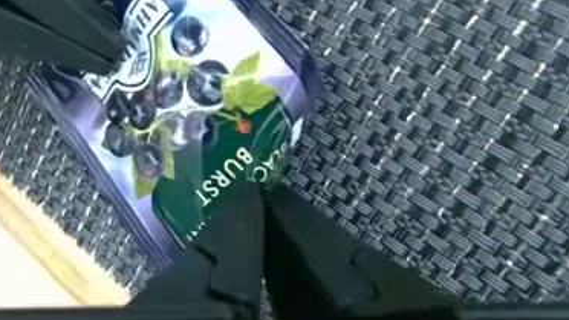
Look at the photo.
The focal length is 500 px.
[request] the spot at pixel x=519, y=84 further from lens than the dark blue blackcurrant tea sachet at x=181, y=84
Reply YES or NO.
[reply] NO
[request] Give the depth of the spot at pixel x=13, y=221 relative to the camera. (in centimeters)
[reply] 14.0 cm
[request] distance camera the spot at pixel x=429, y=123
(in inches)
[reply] 3.8 in
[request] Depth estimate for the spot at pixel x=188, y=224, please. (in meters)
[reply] 0.118 m
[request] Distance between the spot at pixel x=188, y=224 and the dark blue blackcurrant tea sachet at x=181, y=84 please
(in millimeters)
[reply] 33 mm
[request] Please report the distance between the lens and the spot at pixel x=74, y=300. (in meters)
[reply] 0.134 m
